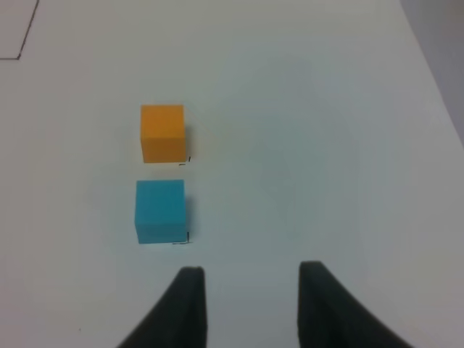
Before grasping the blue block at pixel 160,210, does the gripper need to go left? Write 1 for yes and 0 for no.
1
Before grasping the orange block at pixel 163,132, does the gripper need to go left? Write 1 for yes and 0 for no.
1
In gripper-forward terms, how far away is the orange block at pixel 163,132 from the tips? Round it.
29 centimeters
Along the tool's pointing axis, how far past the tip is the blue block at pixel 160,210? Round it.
22 centimeters
